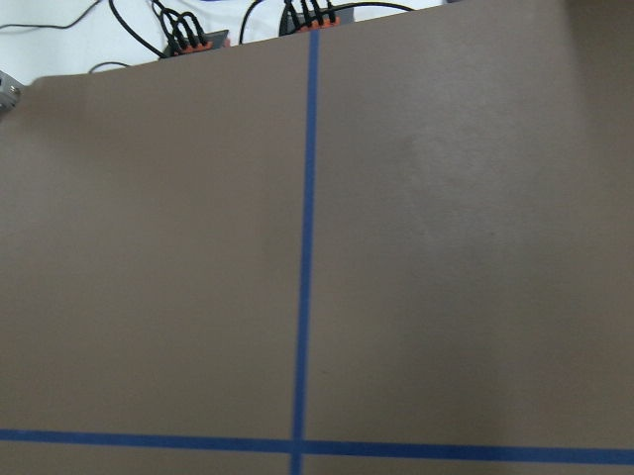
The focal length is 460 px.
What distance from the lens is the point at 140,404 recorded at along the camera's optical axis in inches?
15.68

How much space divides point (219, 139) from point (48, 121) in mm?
215

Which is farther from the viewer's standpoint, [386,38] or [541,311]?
[386,38]

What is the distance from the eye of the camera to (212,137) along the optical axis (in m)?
0.457

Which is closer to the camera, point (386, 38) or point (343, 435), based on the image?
point (343, 435)

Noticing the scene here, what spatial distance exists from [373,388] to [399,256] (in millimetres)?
108

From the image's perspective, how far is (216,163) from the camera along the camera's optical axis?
447 millimetres

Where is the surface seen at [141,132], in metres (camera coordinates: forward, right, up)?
(0.478, -0.184, 0.109)

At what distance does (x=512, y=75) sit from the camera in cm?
40.3

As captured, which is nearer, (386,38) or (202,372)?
(202,372)

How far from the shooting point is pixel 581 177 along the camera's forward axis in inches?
14.44

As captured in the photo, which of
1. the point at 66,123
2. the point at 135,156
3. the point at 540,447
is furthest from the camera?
the point at 66,123

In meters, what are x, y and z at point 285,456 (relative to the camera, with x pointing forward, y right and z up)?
(0.360, -0.025, -0.174)

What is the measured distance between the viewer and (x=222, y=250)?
1.379 feet

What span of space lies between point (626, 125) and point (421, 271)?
8.05 inches

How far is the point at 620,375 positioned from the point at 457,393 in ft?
0.375

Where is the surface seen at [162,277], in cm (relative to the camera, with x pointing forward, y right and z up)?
(42.7, -14.4, -3.9)

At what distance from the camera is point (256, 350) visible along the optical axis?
388 millimetres

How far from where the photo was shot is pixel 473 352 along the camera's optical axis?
0.350 m

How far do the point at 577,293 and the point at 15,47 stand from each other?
2.755 feet

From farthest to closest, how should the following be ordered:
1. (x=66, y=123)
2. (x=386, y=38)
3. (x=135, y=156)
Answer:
(x=66, y=123)
(x=135, y=156)
(x=386, y=38)

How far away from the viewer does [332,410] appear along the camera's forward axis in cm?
36.2

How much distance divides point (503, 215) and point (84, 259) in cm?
39.2
